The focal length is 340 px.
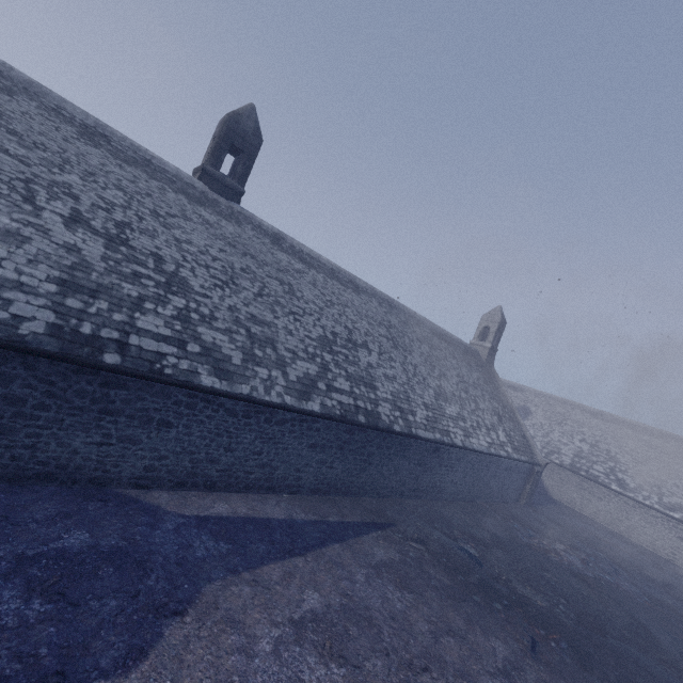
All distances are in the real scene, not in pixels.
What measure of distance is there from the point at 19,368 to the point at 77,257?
2957 mm

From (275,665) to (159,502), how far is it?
14.9ft

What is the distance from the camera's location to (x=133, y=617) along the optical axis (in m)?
5.30

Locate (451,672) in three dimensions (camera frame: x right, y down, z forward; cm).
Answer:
(216, 649, 669)

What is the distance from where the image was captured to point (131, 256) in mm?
9328

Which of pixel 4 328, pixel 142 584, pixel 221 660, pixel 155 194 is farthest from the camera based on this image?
pixel 155 194

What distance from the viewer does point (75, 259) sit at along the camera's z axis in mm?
8086

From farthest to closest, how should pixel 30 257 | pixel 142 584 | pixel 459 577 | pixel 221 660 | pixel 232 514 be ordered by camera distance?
pixel 459 577 → pixel 232 514 → pixel 30 257 → pixel 142 584 → pixel 221 660

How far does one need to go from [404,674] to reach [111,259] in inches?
438

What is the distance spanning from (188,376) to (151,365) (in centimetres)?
87

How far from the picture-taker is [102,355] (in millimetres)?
7332

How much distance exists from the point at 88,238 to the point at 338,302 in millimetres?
9890

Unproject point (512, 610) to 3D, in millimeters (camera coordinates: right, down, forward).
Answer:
(4859, 7644, 9688)

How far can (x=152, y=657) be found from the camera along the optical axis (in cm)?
485

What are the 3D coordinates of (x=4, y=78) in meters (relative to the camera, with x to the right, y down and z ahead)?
(-9.64, -7.53, 9.77)

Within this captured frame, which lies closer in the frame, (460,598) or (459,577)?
(460,598)

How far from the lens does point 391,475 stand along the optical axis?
14.1m

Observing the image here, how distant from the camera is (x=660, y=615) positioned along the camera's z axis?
1357cm

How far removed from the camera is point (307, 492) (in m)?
11.7

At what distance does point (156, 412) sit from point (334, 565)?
19.0ft

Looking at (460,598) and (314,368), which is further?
(314,368)

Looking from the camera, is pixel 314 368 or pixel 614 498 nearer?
pixel 314 368

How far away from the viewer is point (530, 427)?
34.2m
